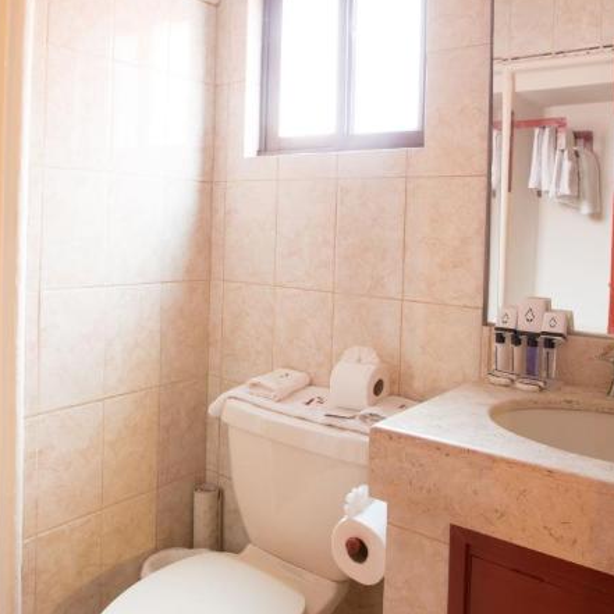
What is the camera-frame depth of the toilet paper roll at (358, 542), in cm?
116.1
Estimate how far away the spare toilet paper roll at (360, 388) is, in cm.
148.0
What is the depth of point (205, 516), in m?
1.829
